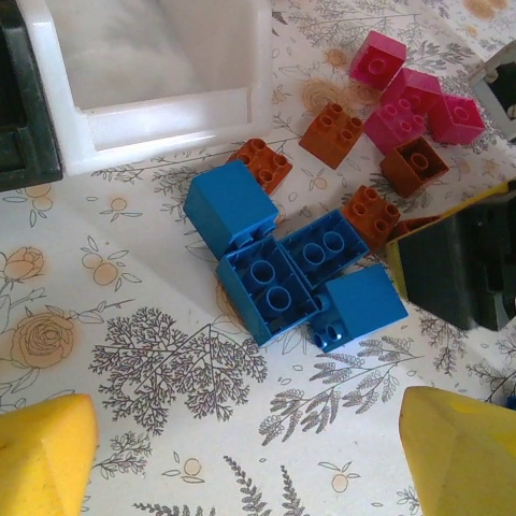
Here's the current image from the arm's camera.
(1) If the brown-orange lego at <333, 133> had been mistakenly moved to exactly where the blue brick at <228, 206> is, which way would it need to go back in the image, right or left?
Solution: right
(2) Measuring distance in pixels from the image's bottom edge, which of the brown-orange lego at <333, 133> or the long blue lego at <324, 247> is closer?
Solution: the long blue lego
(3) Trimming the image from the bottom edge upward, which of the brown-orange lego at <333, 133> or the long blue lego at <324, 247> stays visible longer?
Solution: the brown-orange lego
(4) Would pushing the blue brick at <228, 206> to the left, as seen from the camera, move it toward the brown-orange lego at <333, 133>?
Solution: no
